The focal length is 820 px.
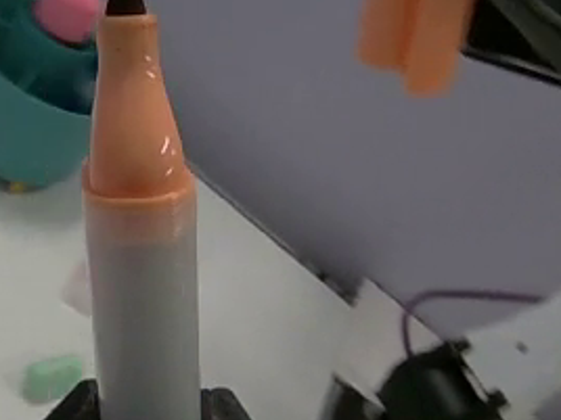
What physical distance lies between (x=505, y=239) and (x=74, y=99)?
1.546 ft

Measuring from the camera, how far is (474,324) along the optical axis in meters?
0.909

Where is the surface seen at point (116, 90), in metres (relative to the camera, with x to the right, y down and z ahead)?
(-0.020, -0.014, 0.099)

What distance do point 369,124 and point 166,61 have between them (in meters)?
0.221

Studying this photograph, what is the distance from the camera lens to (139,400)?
0.347ft

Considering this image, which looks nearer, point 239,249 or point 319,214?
point 239,249

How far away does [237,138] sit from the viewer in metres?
0.890

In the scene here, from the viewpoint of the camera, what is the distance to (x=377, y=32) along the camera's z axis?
17.9 centimetres

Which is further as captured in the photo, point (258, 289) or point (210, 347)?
point (258, 289)

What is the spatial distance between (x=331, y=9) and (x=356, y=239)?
0.787ft

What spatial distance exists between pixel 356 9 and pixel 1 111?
0.376 metres

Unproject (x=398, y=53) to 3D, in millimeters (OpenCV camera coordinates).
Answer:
(24, -32, 179)

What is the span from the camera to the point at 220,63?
0.863 metres

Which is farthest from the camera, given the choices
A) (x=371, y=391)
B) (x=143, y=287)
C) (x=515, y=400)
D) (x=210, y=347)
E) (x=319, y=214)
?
(x=319, y=214)

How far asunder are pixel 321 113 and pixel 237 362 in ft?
0.991

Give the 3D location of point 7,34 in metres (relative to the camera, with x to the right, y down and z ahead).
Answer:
(-0.206, -0.132, 0.617)

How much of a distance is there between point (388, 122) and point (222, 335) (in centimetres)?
29.5

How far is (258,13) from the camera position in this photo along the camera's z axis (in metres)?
0.836

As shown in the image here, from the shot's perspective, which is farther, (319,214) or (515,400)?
(319,214)

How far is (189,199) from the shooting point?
103 millimetres

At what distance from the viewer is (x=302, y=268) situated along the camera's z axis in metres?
0.850

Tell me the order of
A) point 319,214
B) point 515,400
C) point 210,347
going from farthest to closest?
point 319,214 > point 210,347 > point 515,400

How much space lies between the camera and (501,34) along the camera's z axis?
9.45 inches
